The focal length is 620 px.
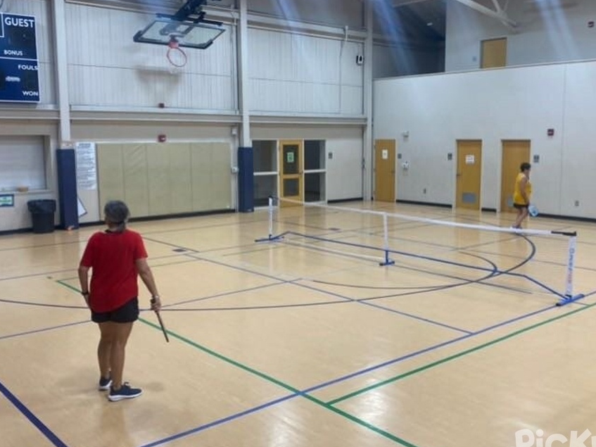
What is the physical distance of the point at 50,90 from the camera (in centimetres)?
1527

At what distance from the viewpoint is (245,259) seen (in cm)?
1152

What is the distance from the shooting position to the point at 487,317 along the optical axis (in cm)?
754

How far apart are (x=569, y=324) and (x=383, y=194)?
15.2 metres

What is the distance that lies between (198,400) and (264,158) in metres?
15.2

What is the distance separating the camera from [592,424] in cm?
467

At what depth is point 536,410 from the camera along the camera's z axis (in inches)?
195

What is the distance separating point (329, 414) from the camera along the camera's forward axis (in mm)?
4994

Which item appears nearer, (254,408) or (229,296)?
(254,408)

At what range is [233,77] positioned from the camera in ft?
60.6

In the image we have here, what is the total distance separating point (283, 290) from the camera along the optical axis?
908cm

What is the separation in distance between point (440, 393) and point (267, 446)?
1670mm

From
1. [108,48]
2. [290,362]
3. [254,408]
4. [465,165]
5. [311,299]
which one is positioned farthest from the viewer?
[465,165]

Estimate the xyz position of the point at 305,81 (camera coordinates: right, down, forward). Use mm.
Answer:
(236, -4609, 20080)

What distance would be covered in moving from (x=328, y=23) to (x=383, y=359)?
639 inches

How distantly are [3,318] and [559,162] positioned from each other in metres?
14.3

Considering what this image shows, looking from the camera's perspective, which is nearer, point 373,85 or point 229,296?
point 229,296

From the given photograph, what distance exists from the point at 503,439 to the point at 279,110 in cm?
1601

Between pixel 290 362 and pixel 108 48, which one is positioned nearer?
pixel 290 362

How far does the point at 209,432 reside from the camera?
4763 mm

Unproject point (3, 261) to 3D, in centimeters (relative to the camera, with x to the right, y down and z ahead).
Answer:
(-534, 69, 1180)

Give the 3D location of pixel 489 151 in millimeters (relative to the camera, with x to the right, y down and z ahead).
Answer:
(5803, -2175, 18437)

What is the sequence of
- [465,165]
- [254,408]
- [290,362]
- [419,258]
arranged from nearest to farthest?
[254,408], [290,362], [419,258], [465,165]
